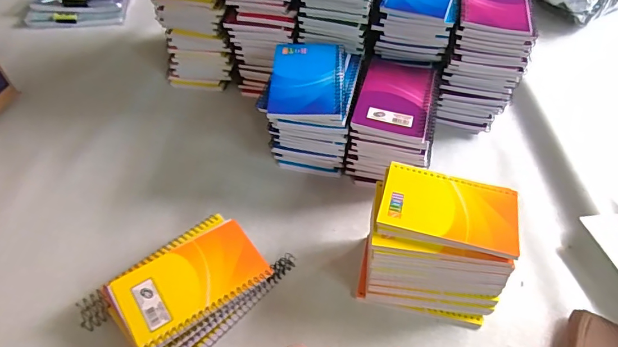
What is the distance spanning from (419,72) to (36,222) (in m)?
0.504

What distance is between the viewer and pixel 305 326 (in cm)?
44.5

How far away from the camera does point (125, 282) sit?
418 mm

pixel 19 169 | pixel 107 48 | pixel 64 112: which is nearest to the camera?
pixel 19 169

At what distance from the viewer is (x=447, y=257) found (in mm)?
393

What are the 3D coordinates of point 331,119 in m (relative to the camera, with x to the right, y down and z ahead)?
(0.025, -0.059, 0.471)

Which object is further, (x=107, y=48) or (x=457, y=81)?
(x=107, y=48)

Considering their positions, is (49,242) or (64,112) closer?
(49,242)

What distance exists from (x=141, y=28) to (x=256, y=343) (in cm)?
62.5

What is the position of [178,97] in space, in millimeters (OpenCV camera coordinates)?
(-198, -116, 668)

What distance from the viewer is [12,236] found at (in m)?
0.502

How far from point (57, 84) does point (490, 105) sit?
0.639 m

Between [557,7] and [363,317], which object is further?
[557,7]

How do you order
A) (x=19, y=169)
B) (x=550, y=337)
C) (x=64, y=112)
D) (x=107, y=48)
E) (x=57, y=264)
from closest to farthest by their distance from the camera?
(x=550, y=337)
(x=57, y=264)
(x=19, y=169)
(x=64, y=112)
(x=107, y=48)

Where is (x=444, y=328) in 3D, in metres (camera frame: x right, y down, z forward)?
(0.139, 0.158, 0.434)

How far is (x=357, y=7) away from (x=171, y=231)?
1.155 ft

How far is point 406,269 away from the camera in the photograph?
0.405 metres

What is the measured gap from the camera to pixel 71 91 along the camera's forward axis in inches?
25.80

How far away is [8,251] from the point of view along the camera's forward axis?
490mm

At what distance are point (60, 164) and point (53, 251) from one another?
0.134 metres

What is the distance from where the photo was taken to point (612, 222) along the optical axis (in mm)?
496

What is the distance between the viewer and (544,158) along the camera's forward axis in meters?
0.573

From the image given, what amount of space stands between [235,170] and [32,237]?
0.776ft
